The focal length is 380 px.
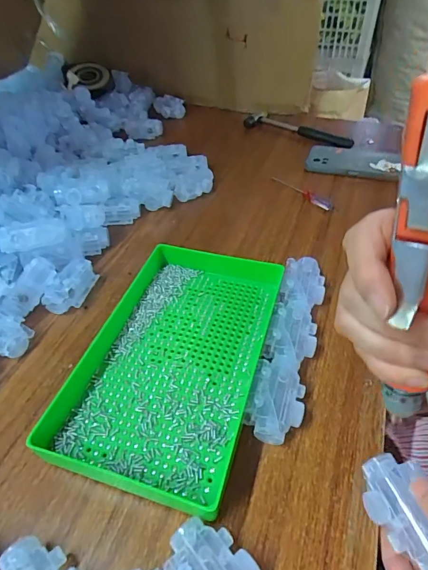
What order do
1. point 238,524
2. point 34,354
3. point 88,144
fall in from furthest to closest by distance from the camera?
point 88,144 > point 34,354 > point 238,524

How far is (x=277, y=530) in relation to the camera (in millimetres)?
267

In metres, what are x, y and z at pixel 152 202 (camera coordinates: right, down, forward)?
(-0.086, -0.117, 0.536)

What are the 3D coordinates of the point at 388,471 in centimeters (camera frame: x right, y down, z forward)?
(12.1, 13.0, 26.5)

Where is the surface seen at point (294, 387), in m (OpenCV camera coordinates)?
(0.069, 0.087, 0.325)

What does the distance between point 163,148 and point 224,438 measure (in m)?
0.475

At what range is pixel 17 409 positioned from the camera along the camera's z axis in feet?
1.116

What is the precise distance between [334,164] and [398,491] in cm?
48.9

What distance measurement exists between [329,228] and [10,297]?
1.300ft

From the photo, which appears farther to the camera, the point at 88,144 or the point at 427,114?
the point at 88,144

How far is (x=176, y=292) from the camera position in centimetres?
41.6

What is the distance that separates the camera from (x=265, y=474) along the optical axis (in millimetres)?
294

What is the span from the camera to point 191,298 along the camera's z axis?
1.345 ft

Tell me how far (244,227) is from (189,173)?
0.136 m

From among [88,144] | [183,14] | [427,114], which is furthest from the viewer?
[183,14]

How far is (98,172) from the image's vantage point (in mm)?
533

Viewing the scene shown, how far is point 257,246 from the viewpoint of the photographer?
486 millimetres

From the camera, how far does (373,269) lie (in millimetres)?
176

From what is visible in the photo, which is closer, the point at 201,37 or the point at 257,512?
the point at 257,512

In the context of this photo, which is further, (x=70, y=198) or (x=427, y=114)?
(x=70, y=198)

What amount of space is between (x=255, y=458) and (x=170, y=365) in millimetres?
108

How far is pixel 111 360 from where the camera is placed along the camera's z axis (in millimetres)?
358

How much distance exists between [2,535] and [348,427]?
0.274 m
